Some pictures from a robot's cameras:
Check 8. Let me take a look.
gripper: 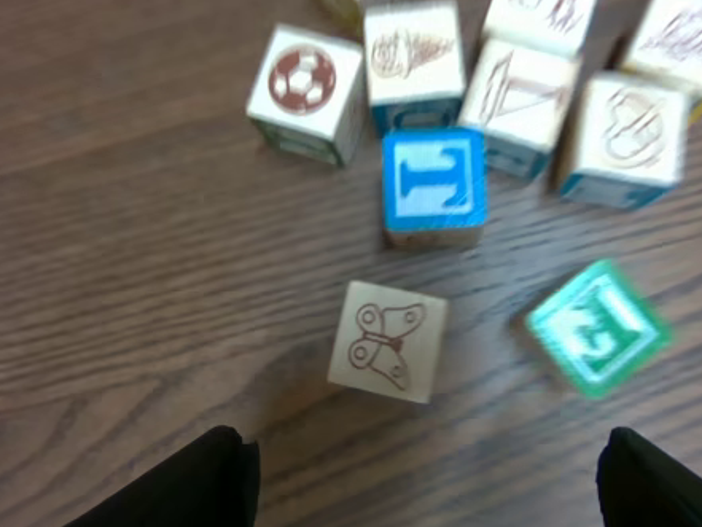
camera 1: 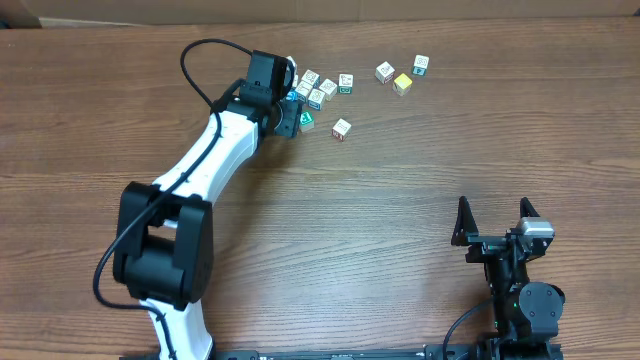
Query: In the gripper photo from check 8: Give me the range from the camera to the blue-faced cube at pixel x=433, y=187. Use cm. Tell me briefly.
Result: 15.1 cm.
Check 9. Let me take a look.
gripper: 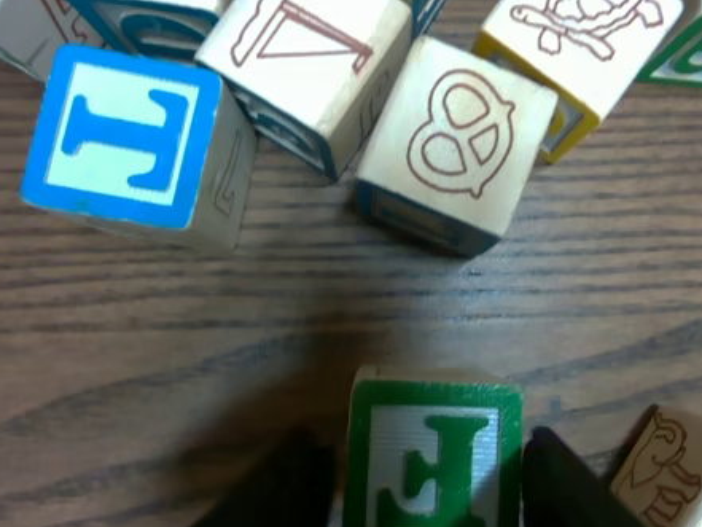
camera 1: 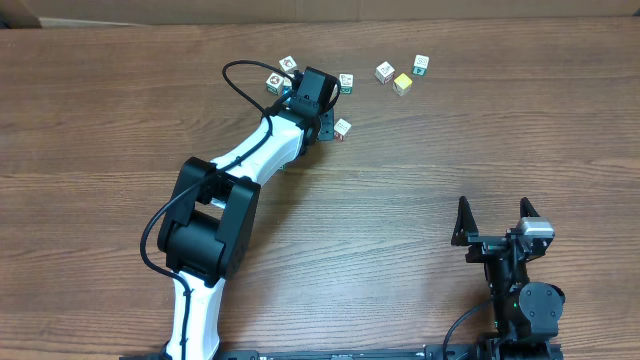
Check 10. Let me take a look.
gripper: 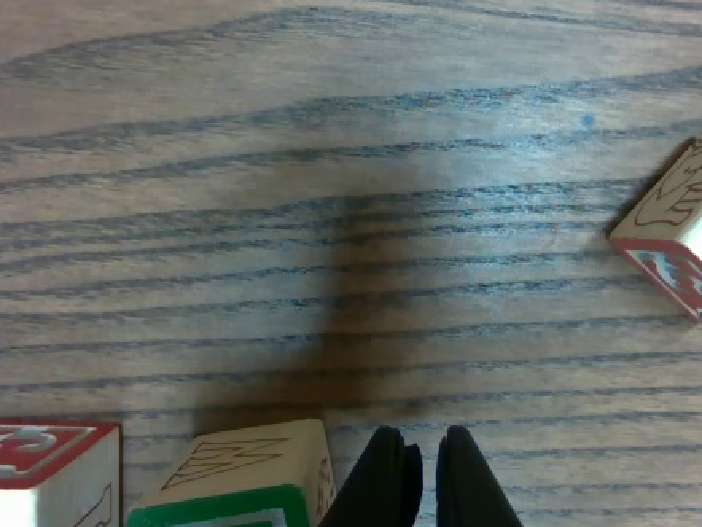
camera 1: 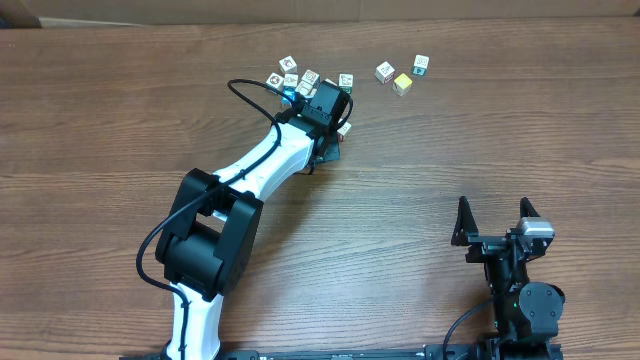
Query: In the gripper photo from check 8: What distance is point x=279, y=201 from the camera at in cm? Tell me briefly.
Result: Somewhere near 19.3 cm.
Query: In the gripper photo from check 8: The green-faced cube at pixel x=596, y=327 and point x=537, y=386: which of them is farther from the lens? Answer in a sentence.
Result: The more distant is point x=537, y=386.
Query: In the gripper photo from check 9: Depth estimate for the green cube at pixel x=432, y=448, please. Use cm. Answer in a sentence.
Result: It's roughly 8.2 cm from the lens.
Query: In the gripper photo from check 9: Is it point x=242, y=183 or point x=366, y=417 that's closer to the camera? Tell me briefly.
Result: Point x=366, y=417.
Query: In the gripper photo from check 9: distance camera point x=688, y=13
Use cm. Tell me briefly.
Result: Somewhere near 9.8 cm.
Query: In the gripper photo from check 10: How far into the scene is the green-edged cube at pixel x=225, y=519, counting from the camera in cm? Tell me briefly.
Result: Roughly 8.7 cm.
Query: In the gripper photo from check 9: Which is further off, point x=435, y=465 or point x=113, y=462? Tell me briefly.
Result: Probably point x=113, y=462.
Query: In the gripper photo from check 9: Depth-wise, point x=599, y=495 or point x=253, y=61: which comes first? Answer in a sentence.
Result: I'd say point x=599, y=495.
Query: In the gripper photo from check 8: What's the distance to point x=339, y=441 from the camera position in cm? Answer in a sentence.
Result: It's 17.6 cm away.
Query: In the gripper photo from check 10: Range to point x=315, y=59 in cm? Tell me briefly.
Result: Approximately 11.2 cm.
